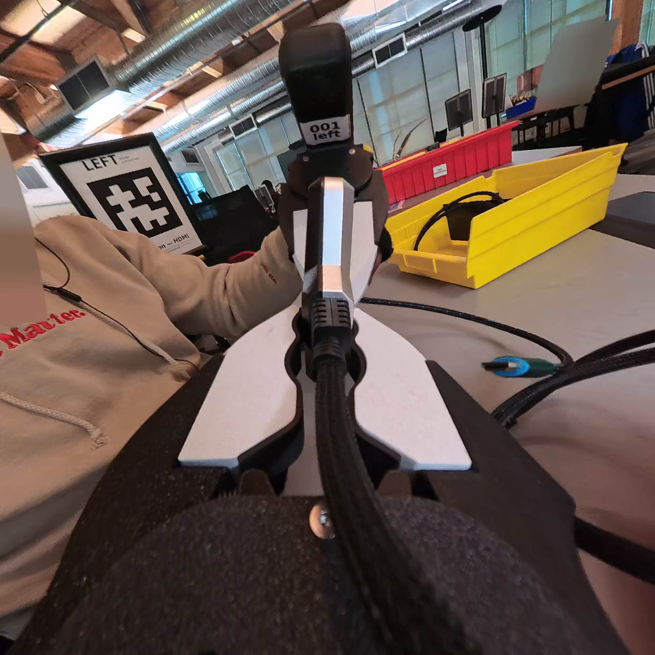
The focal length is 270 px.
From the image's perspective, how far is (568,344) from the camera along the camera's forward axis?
0.25m

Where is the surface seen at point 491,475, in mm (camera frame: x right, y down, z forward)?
(37, 33, 61)

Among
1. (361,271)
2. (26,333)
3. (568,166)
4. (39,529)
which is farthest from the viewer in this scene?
(568,166)

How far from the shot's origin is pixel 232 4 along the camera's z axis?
2.69m

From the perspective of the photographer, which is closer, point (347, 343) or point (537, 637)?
point (537, 637)

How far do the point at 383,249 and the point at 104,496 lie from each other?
0.780 feet

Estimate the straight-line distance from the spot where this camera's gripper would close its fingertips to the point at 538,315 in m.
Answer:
0.28

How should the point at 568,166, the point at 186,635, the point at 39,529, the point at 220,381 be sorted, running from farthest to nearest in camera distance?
the point at 568,166
the point at 39,529
the point at 220,381
the point at 186,635

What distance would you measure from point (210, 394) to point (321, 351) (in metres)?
0.04

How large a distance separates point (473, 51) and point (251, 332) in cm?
734.5

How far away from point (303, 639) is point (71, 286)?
1.402ft

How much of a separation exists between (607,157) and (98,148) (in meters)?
0.97

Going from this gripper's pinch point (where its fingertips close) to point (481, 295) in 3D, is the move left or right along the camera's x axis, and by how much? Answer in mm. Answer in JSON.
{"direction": "right", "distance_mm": 209}

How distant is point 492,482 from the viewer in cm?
6.0

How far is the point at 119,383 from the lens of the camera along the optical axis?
1.065 ft

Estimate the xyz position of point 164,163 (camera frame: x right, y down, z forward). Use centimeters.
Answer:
(-43.0, -43.3, 72.5)

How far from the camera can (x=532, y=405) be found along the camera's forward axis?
19.9 centimetres

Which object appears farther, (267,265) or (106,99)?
(106,99)

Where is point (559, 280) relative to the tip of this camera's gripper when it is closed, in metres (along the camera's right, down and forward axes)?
(0.290, -0.051, 0.199)

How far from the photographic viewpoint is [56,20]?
2.96 meters

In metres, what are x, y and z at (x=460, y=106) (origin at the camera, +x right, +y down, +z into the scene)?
(1.436, -2.390, 2.978)

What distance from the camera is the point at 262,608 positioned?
0.130ft

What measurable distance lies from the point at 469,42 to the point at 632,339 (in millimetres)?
7383

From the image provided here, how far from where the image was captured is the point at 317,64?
0.17 metres

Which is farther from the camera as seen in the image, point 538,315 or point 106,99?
point 106,99

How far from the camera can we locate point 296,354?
0.10 metres

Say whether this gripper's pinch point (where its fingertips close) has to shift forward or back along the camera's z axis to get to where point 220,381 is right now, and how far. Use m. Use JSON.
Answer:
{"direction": "back", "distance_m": 0.061}
